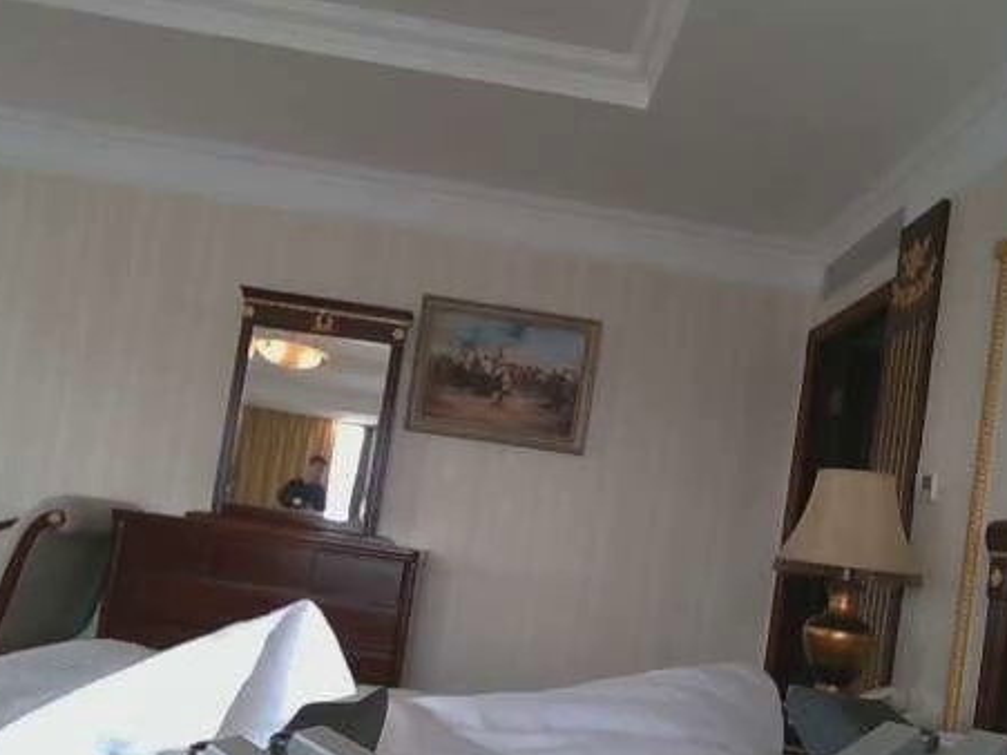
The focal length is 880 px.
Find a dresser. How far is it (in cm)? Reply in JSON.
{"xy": [193, 575], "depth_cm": 335.5}
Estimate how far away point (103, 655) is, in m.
1.717
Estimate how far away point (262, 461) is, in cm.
382.0
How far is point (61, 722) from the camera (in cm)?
51.2
